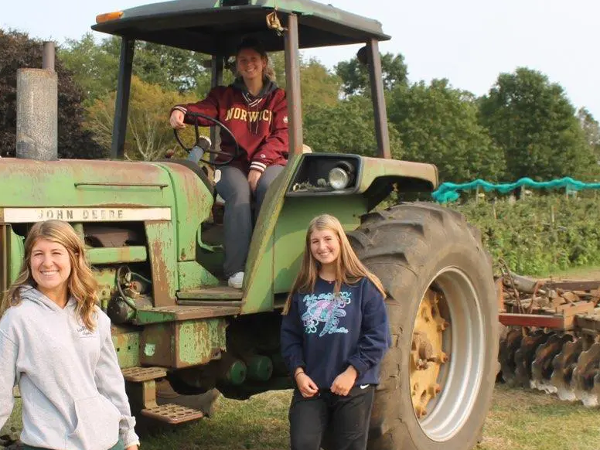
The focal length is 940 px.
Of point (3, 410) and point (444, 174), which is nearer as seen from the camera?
point (3, 410)

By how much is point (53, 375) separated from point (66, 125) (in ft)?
62.4

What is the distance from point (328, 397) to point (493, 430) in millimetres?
2104

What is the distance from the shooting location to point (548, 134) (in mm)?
46063

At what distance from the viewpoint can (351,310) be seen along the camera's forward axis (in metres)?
4.14

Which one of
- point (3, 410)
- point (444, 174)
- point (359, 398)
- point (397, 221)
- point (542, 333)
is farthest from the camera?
point (444, 174)

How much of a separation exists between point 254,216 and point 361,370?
1137 mm

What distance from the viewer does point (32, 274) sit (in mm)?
2981

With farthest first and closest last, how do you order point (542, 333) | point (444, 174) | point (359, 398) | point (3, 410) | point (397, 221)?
point (444, 174) → point (542, 333) → point (397, 221) → point (359, 398) → point (3, 410)

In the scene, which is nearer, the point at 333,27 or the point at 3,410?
the point at 3,410

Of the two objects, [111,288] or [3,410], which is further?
[111,288]

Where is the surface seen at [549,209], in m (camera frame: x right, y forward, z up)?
(4.57, 17.78, 0.27)

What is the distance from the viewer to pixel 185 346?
440cm

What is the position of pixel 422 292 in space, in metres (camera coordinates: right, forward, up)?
(0.61, 4.80, -0.34)

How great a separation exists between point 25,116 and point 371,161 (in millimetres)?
1733

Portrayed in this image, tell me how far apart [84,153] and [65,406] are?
18812 millimetres

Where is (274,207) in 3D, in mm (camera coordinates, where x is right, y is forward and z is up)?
(-127, 4608, 85)

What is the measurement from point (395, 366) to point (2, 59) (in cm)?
1896

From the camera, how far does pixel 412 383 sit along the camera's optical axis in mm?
5100

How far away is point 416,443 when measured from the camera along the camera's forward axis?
15.2 ft

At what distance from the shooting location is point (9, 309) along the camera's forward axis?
291 centimetres

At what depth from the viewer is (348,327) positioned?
412 centimetres

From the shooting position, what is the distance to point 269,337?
17.0ft
